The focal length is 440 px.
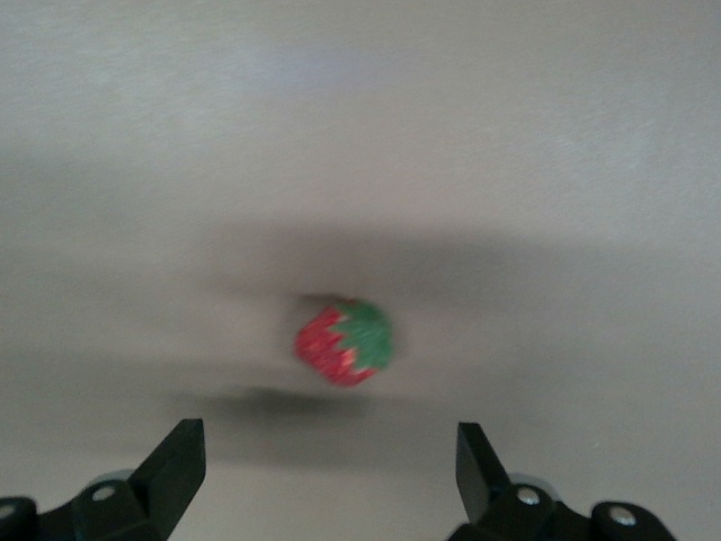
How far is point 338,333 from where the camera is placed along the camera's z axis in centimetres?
16.3

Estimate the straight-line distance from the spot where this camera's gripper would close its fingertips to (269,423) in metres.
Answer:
0.043

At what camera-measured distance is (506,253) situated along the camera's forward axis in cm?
18.5

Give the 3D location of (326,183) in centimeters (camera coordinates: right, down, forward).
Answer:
(-1.5, -3.5, 17.1)

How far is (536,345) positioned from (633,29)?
134 millimetres

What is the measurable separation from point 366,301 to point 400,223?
0.035m

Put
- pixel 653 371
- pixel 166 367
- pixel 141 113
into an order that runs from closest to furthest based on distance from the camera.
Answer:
pixel 141 113 < pixel 166 367 < pixel 653 371

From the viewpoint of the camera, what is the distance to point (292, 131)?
16.5cm

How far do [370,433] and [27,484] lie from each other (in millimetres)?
150

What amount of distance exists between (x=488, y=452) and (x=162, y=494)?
9.1 cm

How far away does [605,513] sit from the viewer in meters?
0.096

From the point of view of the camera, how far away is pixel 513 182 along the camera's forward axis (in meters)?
0.178

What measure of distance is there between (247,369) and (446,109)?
0.438 ft

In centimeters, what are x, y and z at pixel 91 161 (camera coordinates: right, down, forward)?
(-10.0, -4.1, 16.0)

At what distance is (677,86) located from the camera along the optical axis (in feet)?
0.577

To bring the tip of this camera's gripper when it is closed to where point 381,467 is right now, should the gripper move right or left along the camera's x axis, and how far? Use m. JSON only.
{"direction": "right", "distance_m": 0.019}

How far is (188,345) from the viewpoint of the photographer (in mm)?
180

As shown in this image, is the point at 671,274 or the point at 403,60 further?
the point at 671,274

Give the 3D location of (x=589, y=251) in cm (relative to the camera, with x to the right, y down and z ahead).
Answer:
(9.9, -0.9, 18.9)

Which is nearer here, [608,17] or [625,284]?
[608,17]

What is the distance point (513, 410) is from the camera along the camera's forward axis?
0.204 m

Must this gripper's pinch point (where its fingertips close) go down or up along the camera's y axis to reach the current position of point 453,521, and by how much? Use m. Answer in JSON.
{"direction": "down", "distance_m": 0.064}

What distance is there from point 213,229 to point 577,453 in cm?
20.1

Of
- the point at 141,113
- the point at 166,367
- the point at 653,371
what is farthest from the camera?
the point at 653,371

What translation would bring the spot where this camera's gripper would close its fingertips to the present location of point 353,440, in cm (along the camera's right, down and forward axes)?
(0.6, 1.7, 3.5)

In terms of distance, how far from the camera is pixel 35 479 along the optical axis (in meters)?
0.187
